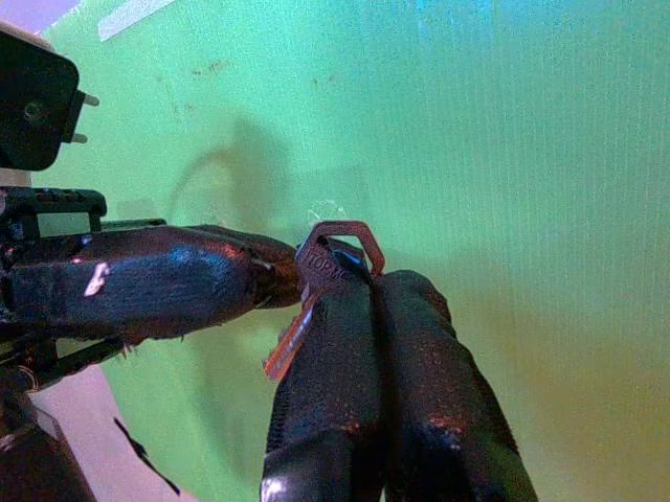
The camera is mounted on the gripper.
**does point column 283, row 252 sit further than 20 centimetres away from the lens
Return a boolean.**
false

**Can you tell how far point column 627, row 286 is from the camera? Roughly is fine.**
14 centimetres

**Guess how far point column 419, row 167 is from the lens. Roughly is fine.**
17 centimetres

